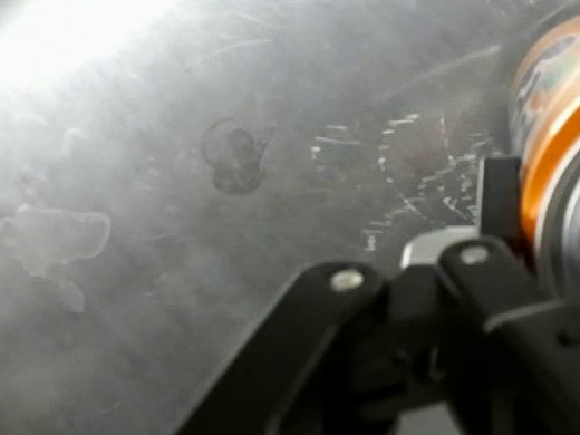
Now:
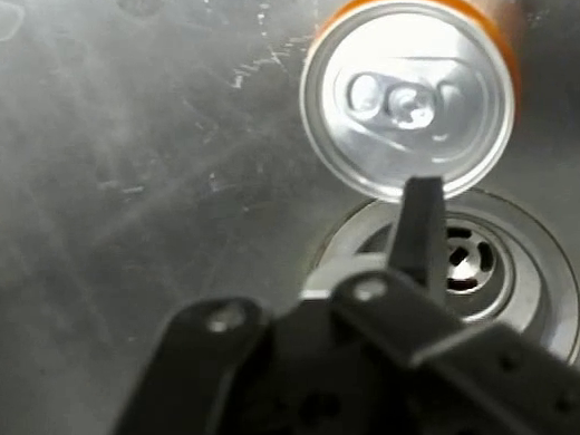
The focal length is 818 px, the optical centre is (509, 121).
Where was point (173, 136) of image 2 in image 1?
hidden
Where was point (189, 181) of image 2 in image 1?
hidden
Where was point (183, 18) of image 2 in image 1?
[292, 185]
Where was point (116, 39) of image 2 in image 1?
[220, 227]
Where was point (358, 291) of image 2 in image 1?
on the gripper
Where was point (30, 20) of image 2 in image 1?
[118, 228]
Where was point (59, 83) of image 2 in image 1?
[166, 292]
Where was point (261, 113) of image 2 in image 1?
hidden
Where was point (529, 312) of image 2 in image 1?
out of view
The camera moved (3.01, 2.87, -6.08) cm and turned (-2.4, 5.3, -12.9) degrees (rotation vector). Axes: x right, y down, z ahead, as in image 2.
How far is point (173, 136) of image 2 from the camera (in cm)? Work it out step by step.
Same point in image 1: hidden, so can't triangulate
Estimated depth ≈ 30.6 cm
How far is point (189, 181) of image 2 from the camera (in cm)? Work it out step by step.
Same point in image 1: hidden, so can't triangulate
Estimated depth ≈ 31.1 cm
